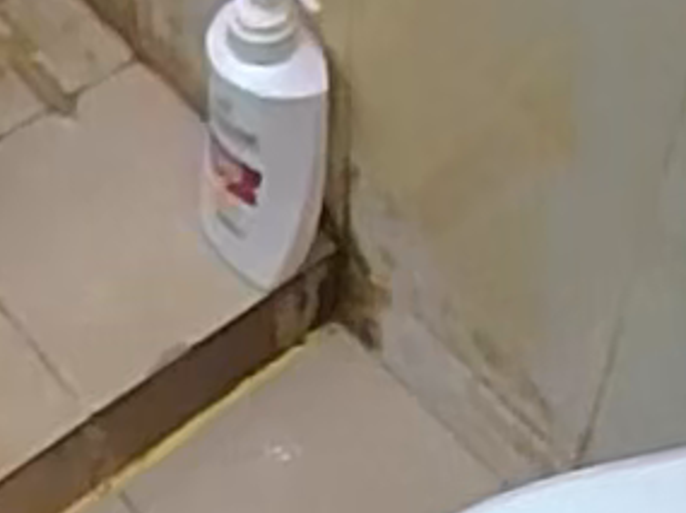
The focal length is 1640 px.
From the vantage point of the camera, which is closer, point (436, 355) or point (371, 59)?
point (371, 59)

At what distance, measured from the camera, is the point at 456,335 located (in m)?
0.985

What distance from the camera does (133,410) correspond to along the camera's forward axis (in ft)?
3.269

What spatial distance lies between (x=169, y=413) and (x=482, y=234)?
0.755 ft

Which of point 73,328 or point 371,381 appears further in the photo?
point 371,381

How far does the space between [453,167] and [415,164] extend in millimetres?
24

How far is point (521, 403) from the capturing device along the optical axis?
974 millimetres

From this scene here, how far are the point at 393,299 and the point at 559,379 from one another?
0.126 metres

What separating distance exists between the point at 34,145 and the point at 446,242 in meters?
0.295

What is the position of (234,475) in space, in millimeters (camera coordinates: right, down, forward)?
(-74, 150, 1124)

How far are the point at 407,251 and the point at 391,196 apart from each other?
0.121ft

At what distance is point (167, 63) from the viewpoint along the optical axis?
108.0 centimetres

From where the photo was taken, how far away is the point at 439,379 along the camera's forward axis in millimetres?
1033

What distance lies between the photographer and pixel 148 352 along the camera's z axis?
978 mm

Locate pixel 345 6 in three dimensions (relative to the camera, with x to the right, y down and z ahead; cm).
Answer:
(0.1, -13.6, 89.7)

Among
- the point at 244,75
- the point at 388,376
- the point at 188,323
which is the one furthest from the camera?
the point at 388,376

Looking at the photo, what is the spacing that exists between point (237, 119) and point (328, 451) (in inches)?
12.13

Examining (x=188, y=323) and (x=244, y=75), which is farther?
(x=188, y=323)

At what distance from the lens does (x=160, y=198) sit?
3.374 feet

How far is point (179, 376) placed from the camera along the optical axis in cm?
100.5

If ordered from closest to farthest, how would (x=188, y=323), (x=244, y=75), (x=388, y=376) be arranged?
1. (x=244, y=75)
2. (x=188, y=323)
3. (x=388, y=376)

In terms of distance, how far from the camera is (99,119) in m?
1.093

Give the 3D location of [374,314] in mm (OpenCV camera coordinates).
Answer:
(20, 37, 1057)
